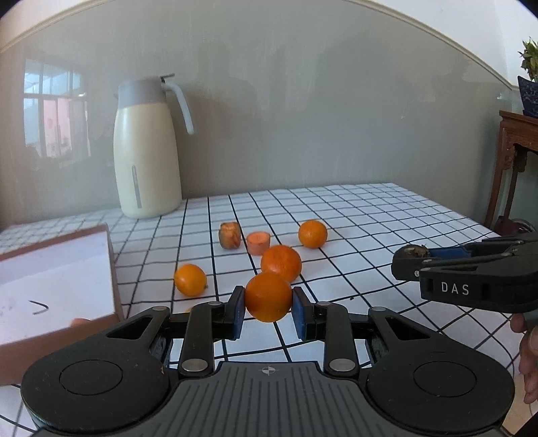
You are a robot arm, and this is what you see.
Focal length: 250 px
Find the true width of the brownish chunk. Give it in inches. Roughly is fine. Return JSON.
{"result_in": 1}
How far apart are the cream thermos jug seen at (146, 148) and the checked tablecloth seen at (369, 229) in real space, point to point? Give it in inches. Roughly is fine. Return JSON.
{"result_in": 16}
